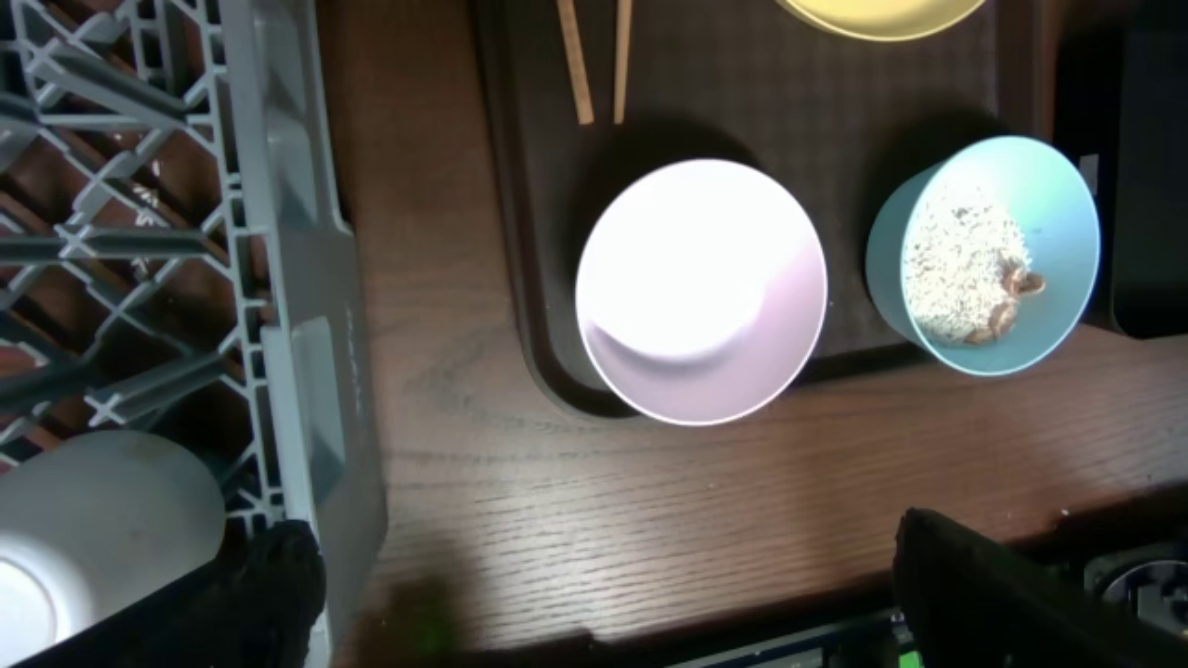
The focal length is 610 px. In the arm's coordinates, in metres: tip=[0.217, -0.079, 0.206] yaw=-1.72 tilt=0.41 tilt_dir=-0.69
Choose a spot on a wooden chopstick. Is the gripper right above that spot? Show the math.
Wooden chopstick: pixel (570, 45)
Spot straight below the gripper: (502, 354)
Offset right in the image ≈ 0.032 m
Offset up in the image ≈ 0.149 m
Image right, in the arm's axes = (cos(yaw), sin(yaw)) = (cos(-1.72), sin(-1.72)) = (-0.149, -0.989)
Image up, in the arm's axes = (-sin(yaw), cos(yaw)) = (0.989, -0.149)
Move = offset right * image right + offset up * image up = 0.032 * (-0.149, -0.989) + 0.149 * (0.989, -0.149) = (0.143, -0.054) m
Goal = tip + move = (0.217, -0.079) + (0.143, -0.054) = (0.360, -0.133) m
Length of the move = sqrt(0.143^2 + (-0.054)^2) = 0.153 m
Lined up (within 0.02 m)? 0.153 >= 0.02, so no
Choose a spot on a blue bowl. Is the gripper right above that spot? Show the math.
Blue bowl: pixel (1036, 182)
Spot straight below the gripper: (502, 354)
Offset right in the image ≈ 0.277 m
Offset up in the image ≈ 0.092 m
Image right, in the arm's axes = (cos(yaw), sin(yaw)) = (cos(-1.72), sin(-1.72)) = (-0.149, -0.989)
Image up, in the arm's axes = (-sin(yaw), cos(yaw)) = (0.989, -0.149)
Move = offset right * image right + offset up * image up = 0.277 * (-0.149, -0.989) + 0.092 * (0.989, -0.149) = (0.050, -0.288) m
Goal = tip + move = (0.217, -0.079) + (0.050, -0.288) = (0.267, -0.367) m
Length of the move = sqrt(0.050^2 + (-0.288)^2) = 0.292 m
Lined up (within 0.02 m)? 0.292 >= 0.02, so no
